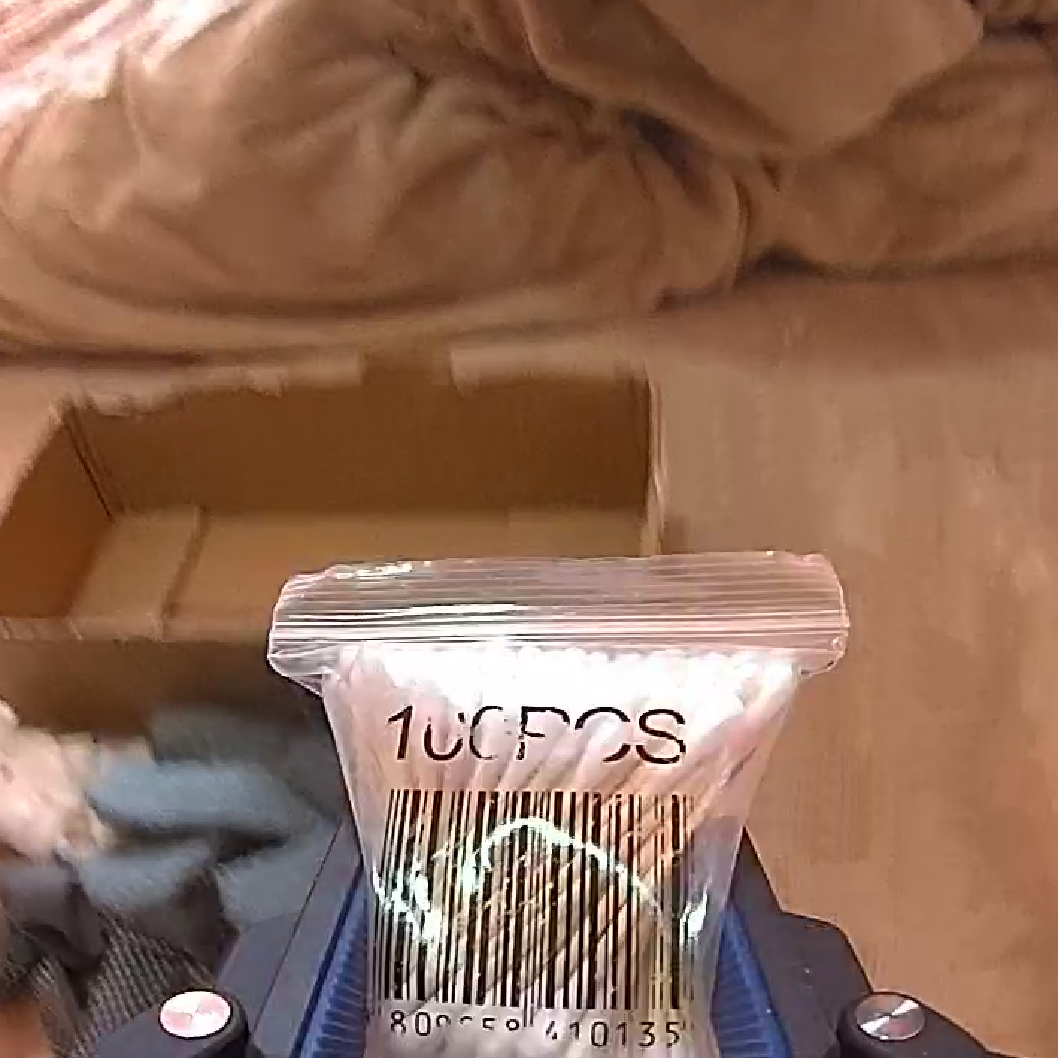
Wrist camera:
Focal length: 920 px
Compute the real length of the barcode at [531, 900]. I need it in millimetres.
My estimate is 36mm.

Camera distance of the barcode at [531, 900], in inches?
3.9in, roughly.

